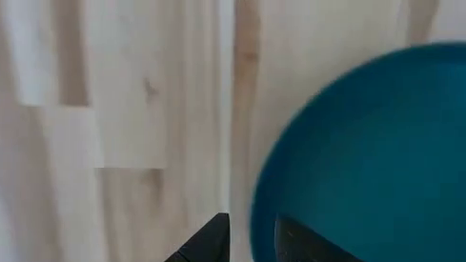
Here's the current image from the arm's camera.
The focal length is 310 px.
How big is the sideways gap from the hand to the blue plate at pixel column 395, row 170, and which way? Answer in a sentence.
Measured sideways from the fingers, the position of the blue plate at pixel column 395, row 170 is 9.8 centimetres right.
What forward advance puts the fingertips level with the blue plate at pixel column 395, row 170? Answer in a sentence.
The blue plate at pixel column 395, row 170 lies ahead of the gripper tips, along the gripper axis, by 9.1 centimetres.
